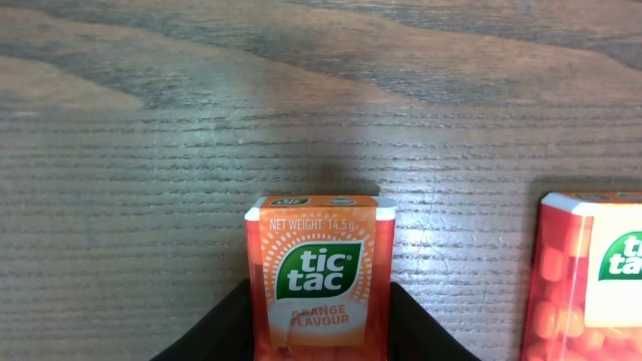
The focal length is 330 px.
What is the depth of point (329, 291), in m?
0.08
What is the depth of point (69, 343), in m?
0.10
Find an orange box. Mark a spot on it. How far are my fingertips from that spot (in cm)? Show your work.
Where the fingertips would meet: pixel (314, 301), depth ≈ 9.6 cm
Orange box: pixel (319, 236), depth ≈ 8.1 cm
Ahead = object depth - fingertip depth = 8.1 - 9.6 = -1.5 cm
Right of the fingertips ≈ 0.1 cm
Down from the fingertips ≈ -2.2 cm
Straight-line distance = √(ahead² + right² + down²) = √((-1.5)² + 0.1² + (-2.2)²) = 2.7 cm
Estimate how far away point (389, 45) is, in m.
0.09
